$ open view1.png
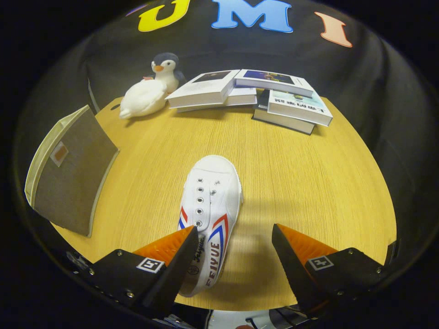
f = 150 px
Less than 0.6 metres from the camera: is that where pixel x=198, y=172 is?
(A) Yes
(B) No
A
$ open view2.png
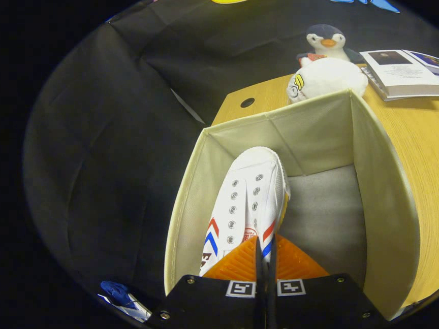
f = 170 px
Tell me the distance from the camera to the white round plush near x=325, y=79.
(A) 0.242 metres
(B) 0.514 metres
A
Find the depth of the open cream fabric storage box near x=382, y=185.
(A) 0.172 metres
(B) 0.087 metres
B
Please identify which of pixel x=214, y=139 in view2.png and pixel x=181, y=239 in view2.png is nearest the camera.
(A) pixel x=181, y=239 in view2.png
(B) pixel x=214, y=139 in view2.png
A
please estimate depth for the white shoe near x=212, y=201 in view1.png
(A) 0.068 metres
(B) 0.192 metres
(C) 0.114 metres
B
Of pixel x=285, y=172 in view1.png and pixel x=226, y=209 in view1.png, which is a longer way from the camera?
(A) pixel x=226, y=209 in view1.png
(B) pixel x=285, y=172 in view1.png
B
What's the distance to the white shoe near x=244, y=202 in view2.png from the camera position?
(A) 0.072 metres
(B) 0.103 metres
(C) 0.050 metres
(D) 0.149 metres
D
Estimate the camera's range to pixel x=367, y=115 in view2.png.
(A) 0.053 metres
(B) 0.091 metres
B
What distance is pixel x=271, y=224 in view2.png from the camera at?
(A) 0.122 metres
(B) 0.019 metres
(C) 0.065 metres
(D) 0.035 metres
A
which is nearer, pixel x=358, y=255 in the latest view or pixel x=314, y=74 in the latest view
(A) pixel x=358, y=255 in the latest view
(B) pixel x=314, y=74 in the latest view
A
